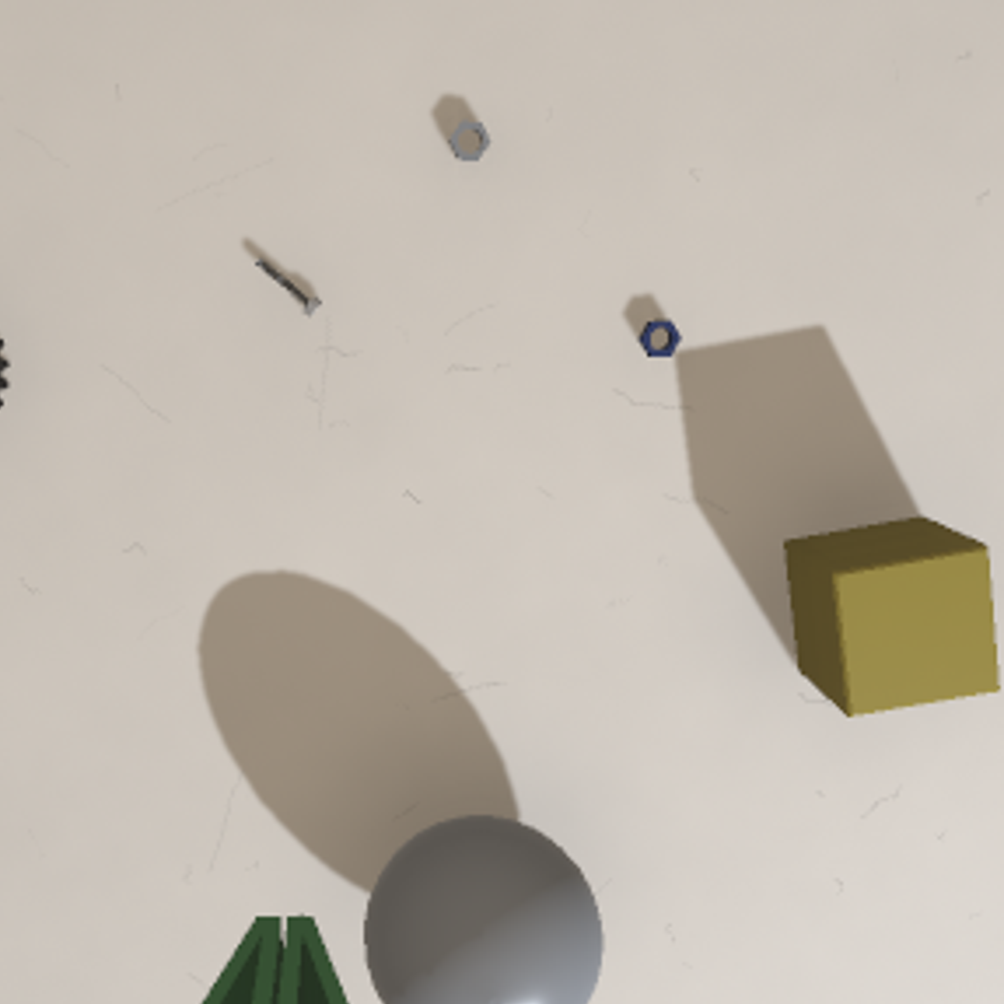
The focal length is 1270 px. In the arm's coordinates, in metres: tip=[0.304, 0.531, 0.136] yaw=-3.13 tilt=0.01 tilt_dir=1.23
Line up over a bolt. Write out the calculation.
Bolt: at (288, 288)
Going straight down, the gripper lands at: (326, 578)
Error right in the image ≈ -0.009 m
Error up in the image ≈ 0.083 m
Image right, in the arm's axes = (cos(yaw), sin(yaw)) = (cos(-3.13), sin(-3.13)) = (-1.000, -0.012)
Image up, in the arm's axes = (-sin(yaw), cos(yaw)) = (0.012, -1.000)
Move = error right × image right + error up × image up = -0.009 × (-1.000, -0.012) + 0.083 × (0.012, -1.000) = (0.010, -0.083) m
Goal = tip + move = (0.304, 0.531) + (0.010, -0.083) = (0.314, 0.448) m
Length of the move = √(0.010² + (-0.083)²) = 0.084 m
Already lined up (within 0.02 m)? 0.084 ≥ 0.02, so no
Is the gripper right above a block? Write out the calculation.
Block: at (893, 613)
Going straight down, the gripper lands at: (326, 578)
Error right in the image ≈ 0.148 m
Error up in the image ≈ -0.001 m
Image right, in the arm's axes = (cos(yaw), sin(yaw)) = (cos(-3.13), sin(-3.13)) = (-1.000, -0.012)
Image up, in the arm's axes = (-sin(yaw), cos(yaw)) = (0.012, -1.000)
Move = error right × image right + error up × image up = 0.148 × (-1.000, -0.012) + (-0.001) × (0.012, -1.000) = (-0.148, -0.001) m
Goal = tip + move = (0.304, 0.531) + (-0.148, -0.001) = (0.156, 0.530) m
Length of the move = √((-0.148)² + (-0.001)²) = 0.148 m
Lined up (within 0.02 m)? 0.148 ≥ 0.02, so no
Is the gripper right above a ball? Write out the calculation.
Ball: at (484, 939)
Going straight down, the gripper lands at: (326, 578)
Error right in the image ≈ 0.040 m
Error up in the image ≈ -0.079 m
Image right, in the arm's axes = (cos(yaw), sin(yaw)) = (cos(-3.13), sin(-3.13)) = (-1.000, -0.012)
Image up, in the arm's axes = (-sin(yaw), cos(yaw)) = (0.012, -1.000)
Move = error right × image right + error up × image up = 0.040 × (-1.000, -0.012) + (-0.079) × (0.012, -1.000) = (-0.041, 0.079) m
Goal = tip + move = (0.304, 0.531) + (-0.041, 0.079) = (0.263, 0.610) m
Length of the move = √((-0.041)² + 0.079²) = 0.089 m
Lined up (within 0.02 m)? 0.089 ≥ 0.02, so no
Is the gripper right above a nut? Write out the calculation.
Nut: at (666, 348)
Going straight down, the gripper lands at: (326, 578)
Error right in the image ≈ 0.096 m
Error up in the image ≈ 0.066 m
Image right, in the arm's axes = (cos(yaw), sin(yaw)) = (cos(-3.13), sin(-3.13)) = (-1.000, -0.012)
Image up, in the arm's axes = (-sin(yaw), cos(yaw)) = (0.012, -1.000)
Move = error right × image right + error up × image up = 0.096 × (-1.000, -0.012) + 0.066 × (0.012, -1.000) = (-0.095, -0.067) m
Goal = tip + move = (0.304, 0.531) + (-0.095, -0.067) = (0.209, 0.464) m
Length of the move = √((-0.095)² + (-0.067)²) = 0.116 m
Lined up (within 0.02 m)? 0.116 ≥ 0.02, so no
